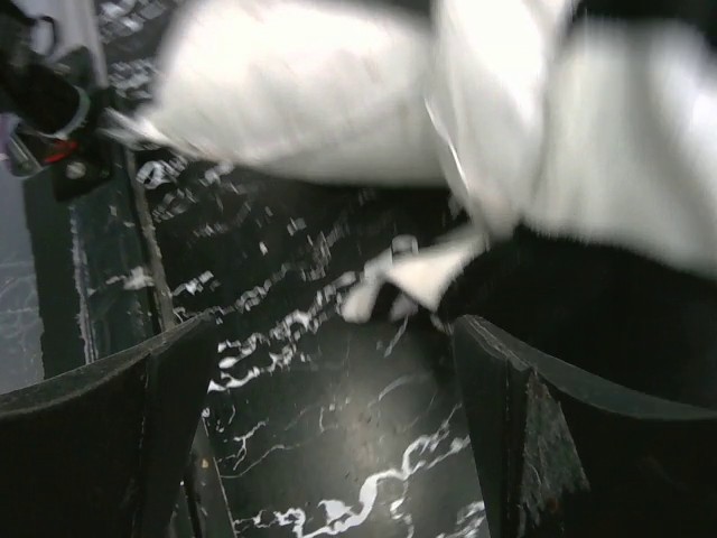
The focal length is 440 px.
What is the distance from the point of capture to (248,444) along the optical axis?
13.31 inches

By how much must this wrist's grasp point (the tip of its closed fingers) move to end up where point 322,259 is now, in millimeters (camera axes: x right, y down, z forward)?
(-23, -28, 215)

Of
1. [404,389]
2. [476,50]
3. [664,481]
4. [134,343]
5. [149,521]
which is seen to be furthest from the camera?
[134,343]

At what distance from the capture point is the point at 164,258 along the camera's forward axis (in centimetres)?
40.8

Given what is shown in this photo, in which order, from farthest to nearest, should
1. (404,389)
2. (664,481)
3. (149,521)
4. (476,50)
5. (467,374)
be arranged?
1. (404,389)
2. (476,50)
3. (467,374)
4. (149,521)
5. (664,481)

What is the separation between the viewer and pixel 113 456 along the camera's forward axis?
0.083 m

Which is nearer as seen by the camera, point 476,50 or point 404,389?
point 476,50

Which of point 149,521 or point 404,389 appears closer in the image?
point 149,521

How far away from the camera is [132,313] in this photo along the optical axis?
40.2 centimetres

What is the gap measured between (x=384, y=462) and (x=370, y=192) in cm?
21.0

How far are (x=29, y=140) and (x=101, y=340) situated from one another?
0.273 m

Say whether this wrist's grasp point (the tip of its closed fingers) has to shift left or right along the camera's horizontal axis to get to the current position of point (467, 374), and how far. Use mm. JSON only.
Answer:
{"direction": "right", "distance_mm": 41}

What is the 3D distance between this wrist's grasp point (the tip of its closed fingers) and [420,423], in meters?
0.191

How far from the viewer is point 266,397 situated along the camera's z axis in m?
0.345

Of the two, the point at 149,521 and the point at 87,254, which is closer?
the point at 149,521

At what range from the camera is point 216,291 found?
15.06 inches

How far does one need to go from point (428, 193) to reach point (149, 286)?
10.47 inches

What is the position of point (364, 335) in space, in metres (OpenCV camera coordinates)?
(0.004, 0.048, 0.337)

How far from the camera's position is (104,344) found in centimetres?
39.9

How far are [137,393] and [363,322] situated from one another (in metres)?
0.253

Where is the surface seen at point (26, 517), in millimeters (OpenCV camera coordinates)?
(-49, 36, 64)

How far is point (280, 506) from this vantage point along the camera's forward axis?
0.319 metres

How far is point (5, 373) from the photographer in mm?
418

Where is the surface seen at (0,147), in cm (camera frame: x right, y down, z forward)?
(-42.3, -14.8, 51.4)

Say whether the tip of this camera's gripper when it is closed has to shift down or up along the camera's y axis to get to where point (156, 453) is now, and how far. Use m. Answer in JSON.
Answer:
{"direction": "down", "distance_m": 0.025}

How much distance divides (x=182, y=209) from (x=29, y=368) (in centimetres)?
20.8

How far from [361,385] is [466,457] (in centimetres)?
8.8
